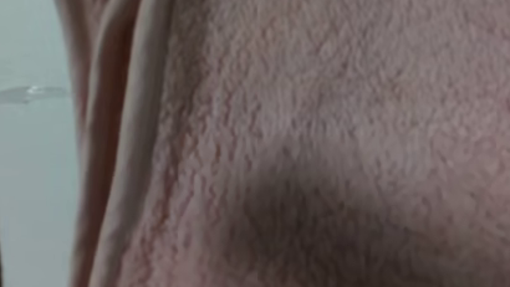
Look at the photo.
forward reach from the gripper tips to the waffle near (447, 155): No waffle visible.
EE-frame delta to the towel near (357, 87): Right: 1.9 cm; up: 0.0 cm; forward: 5.3 cm.
